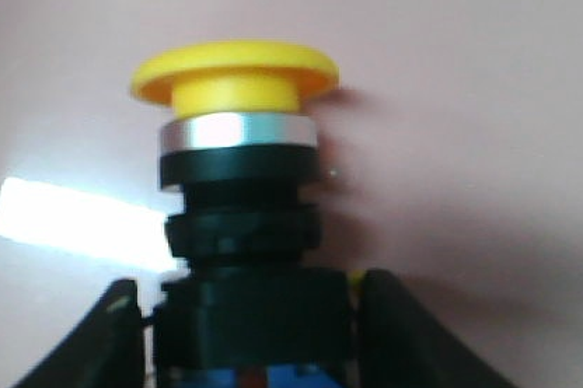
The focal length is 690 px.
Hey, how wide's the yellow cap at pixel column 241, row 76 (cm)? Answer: about 1.1cm
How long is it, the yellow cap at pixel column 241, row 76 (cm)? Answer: about 3.5cm
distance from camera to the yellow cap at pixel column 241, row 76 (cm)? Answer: about 11.3cm
